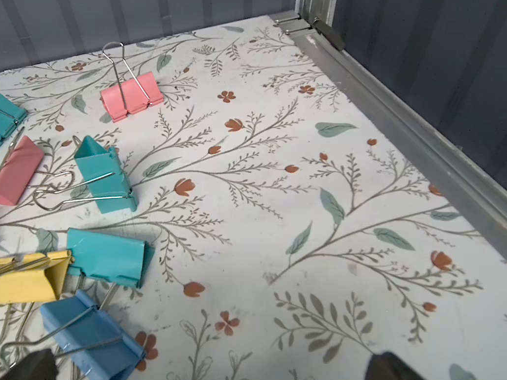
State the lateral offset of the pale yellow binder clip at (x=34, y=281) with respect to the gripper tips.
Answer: left by 9.8cm
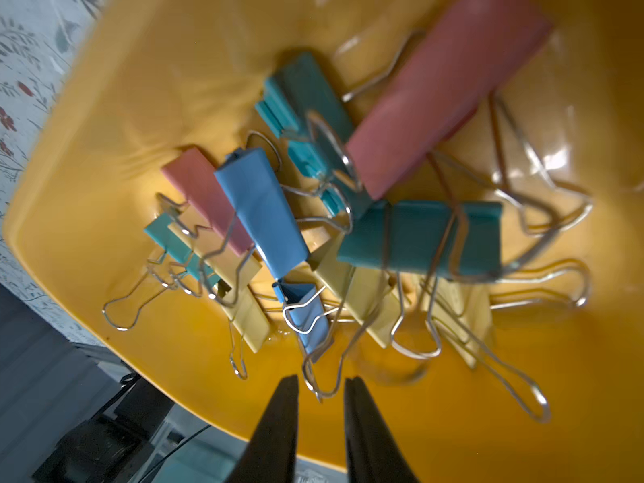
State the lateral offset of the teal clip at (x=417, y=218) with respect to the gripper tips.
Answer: right by 3.3cm
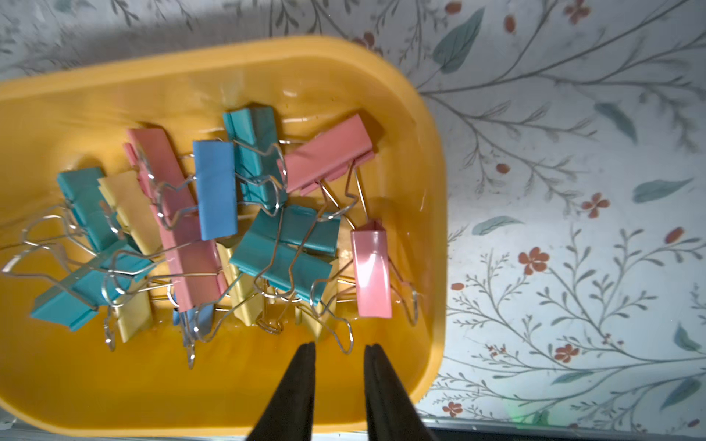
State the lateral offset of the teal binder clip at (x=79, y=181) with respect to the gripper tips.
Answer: left by 16.0cm
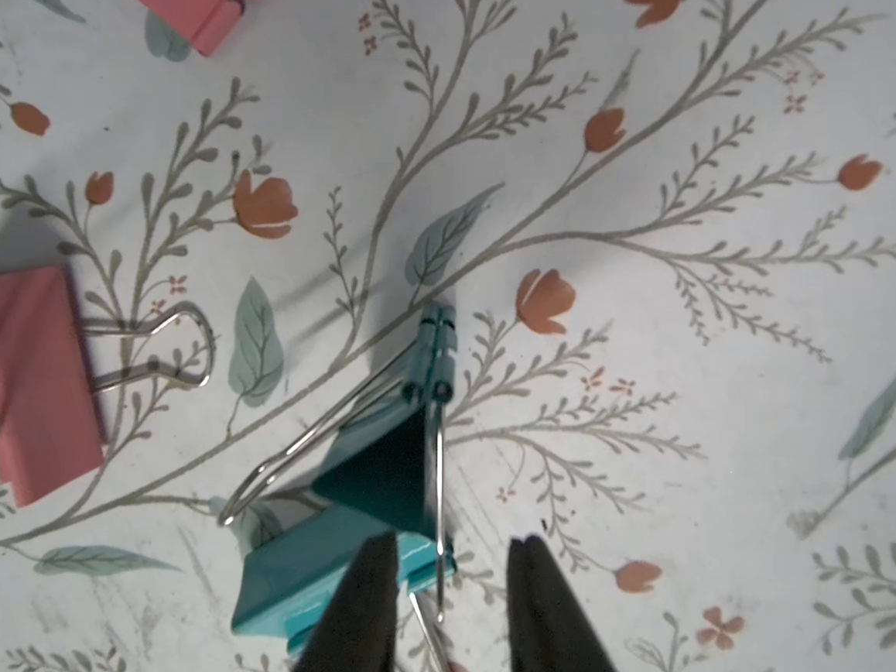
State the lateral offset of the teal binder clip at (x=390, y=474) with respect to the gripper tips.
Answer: left by 1.2cm
